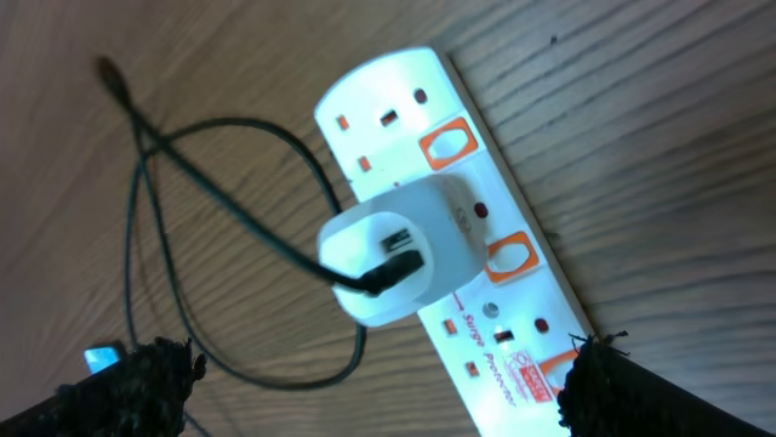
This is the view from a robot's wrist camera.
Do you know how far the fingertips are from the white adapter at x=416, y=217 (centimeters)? The gap is 6.0 cm.
